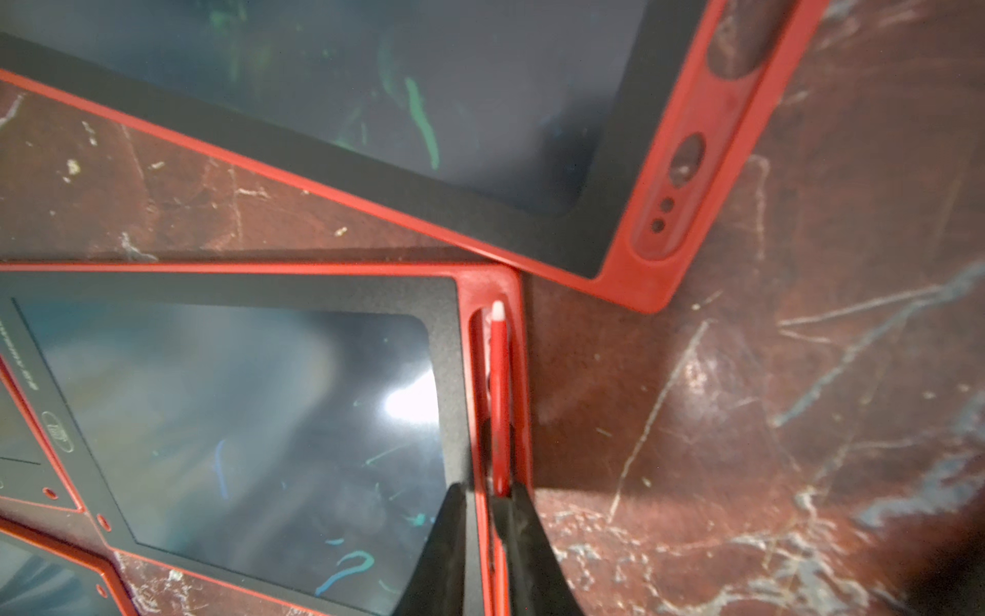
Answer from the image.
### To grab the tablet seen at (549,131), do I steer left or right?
right

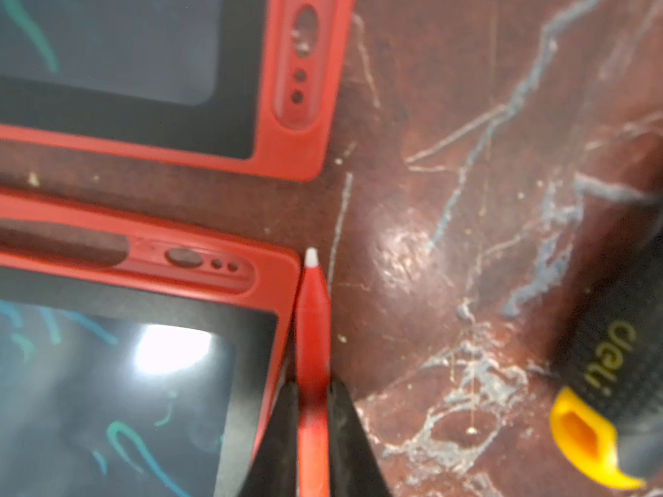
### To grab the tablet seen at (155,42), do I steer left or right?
left

